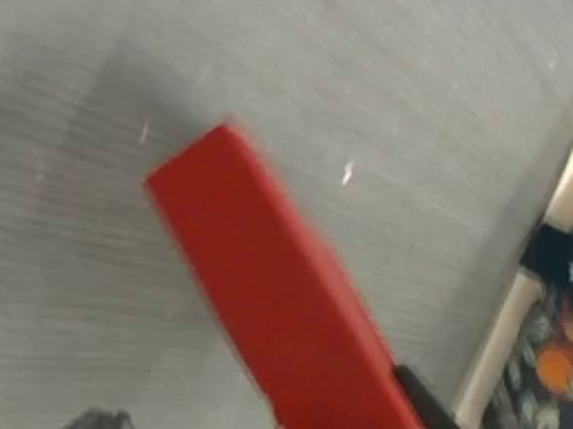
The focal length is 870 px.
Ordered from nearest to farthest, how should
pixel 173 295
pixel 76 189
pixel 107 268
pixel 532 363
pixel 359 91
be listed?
pixel 76 189
pixel 107 268
pixel 173 295
pixel 359 91
pixel 532 363

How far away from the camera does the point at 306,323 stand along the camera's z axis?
18.3 centimetres

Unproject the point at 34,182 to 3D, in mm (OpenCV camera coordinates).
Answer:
(-59, -7, 209)

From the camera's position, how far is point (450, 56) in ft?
1.153

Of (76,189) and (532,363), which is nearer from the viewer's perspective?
(76,189)

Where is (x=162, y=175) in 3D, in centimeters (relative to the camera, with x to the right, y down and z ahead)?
(-2.8, -0.8, 20.2)

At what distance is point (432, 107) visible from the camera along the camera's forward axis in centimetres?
36.0

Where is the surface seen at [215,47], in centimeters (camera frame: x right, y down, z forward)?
(-1.8, -4.4, 23.9)

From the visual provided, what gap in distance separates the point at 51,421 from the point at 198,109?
0.330ft

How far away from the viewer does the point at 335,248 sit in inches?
13.78

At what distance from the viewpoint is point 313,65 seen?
0.279 metres

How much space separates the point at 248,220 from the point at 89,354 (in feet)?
0.289

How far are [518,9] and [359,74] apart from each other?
0.384ft

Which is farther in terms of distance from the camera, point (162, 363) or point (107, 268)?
point (162, 363)

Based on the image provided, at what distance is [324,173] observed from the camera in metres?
0.314

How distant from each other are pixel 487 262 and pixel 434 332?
5.6 centimetres

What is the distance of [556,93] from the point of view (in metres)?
0.470

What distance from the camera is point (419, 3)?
12.38 inches

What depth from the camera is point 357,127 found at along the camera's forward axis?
0.318 meters

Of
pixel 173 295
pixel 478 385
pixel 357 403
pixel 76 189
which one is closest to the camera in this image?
pixel 357 403

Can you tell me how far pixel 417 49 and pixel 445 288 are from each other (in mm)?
185

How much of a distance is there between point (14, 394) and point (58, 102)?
0.274 feet

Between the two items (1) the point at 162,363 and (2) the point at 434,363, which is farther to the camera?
(2) the point at 434,363
